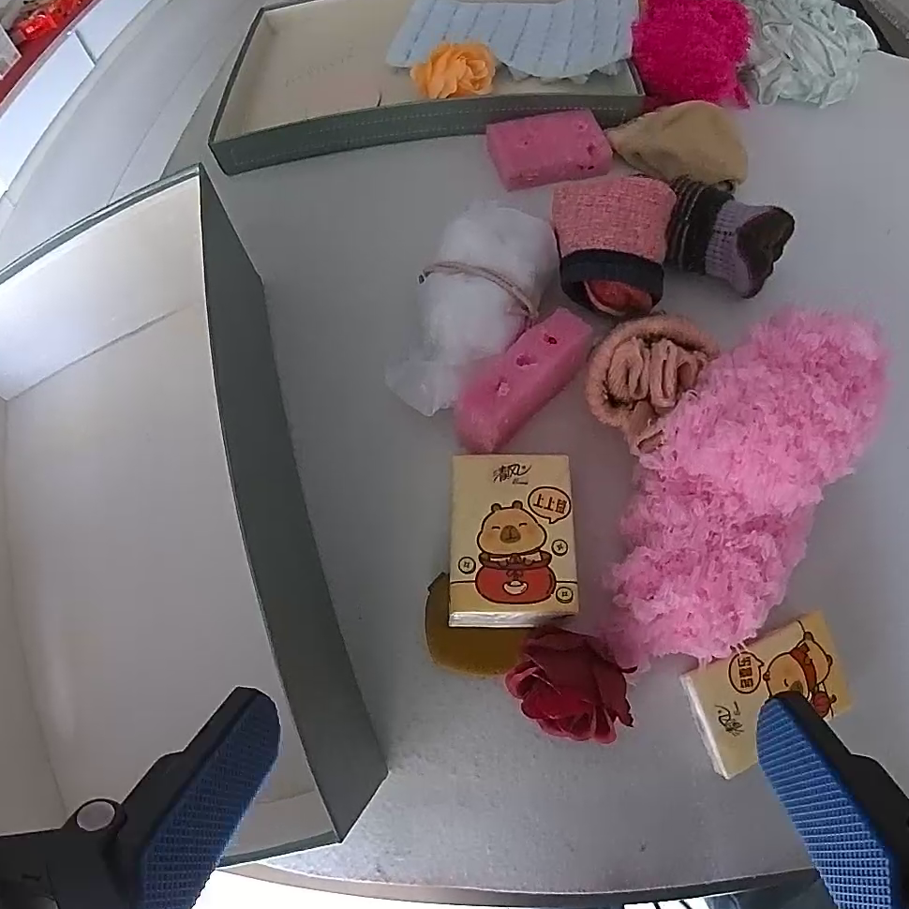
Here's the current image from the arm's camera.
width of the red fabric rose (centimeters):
5.8
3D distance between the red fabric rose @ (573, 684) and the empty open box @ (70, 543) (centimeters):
29.3
